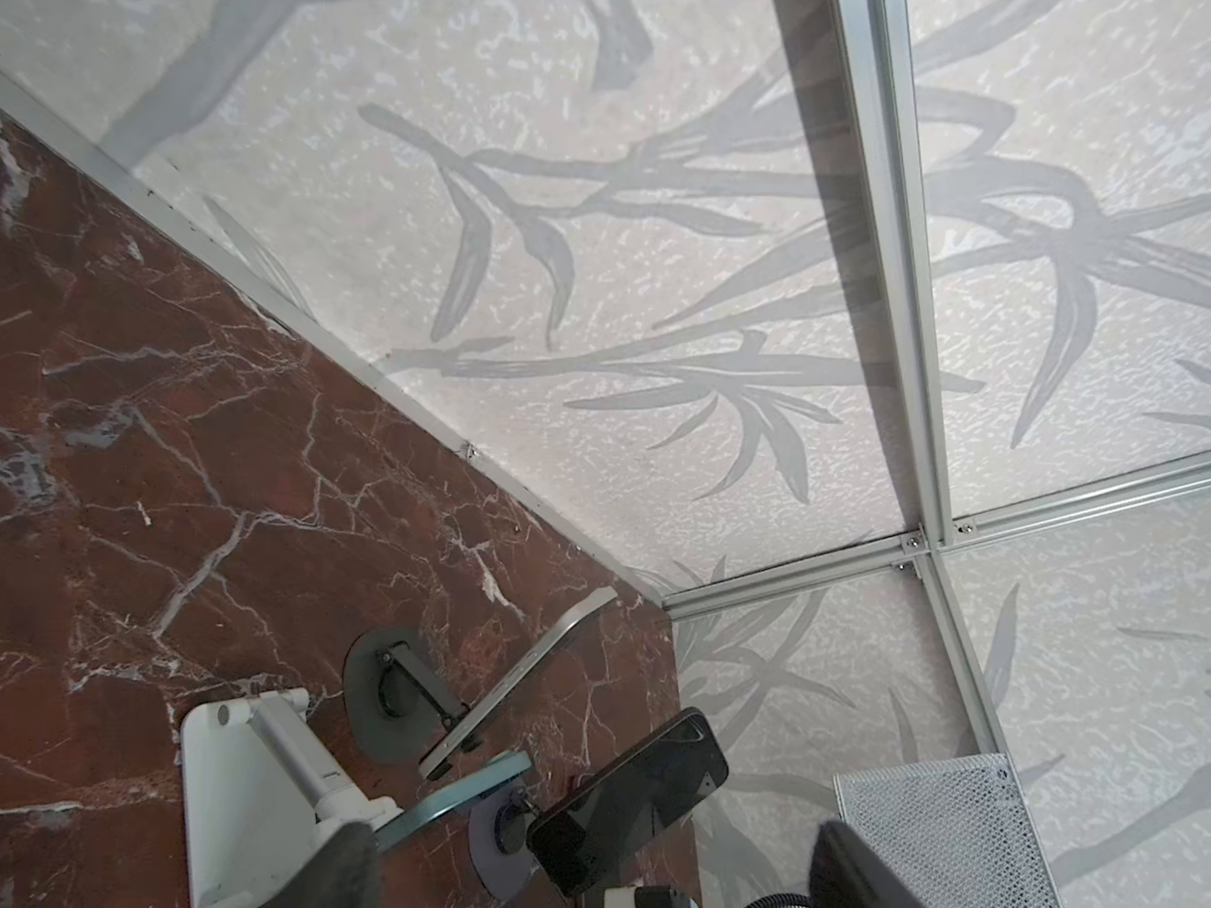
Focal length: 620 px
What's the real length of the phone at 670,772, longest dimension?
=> roughly 145 millimetres
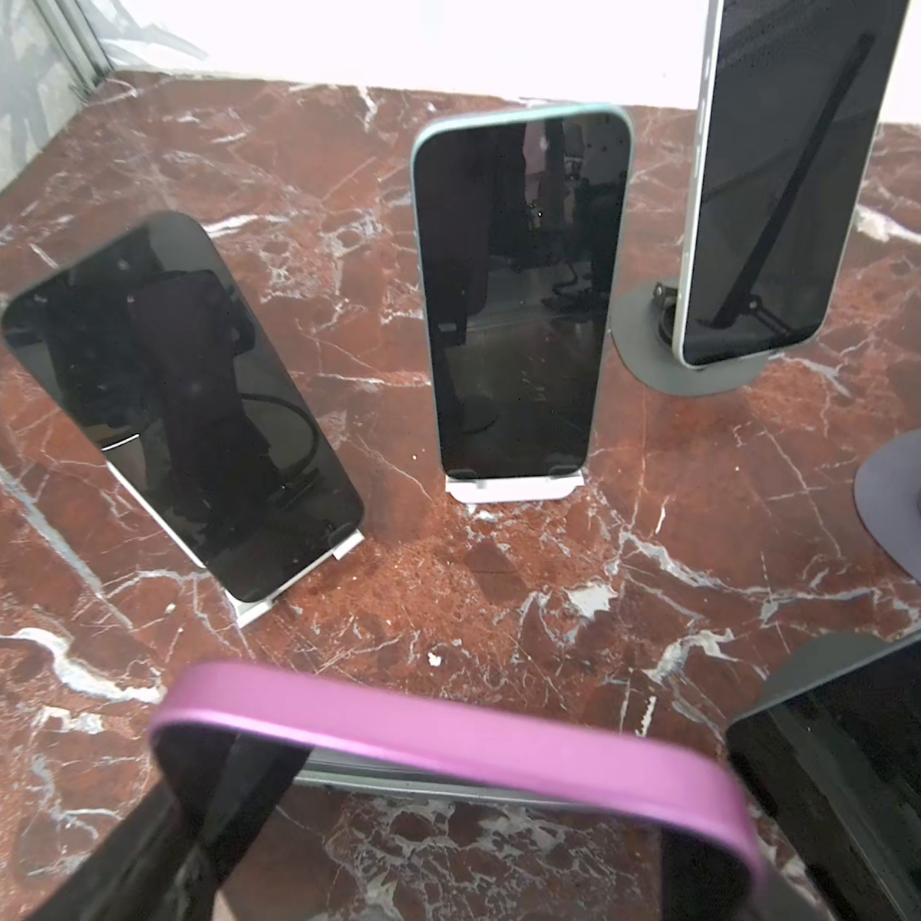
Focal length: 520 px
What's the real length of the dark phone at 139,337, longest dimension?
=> roughly 144 millimetres
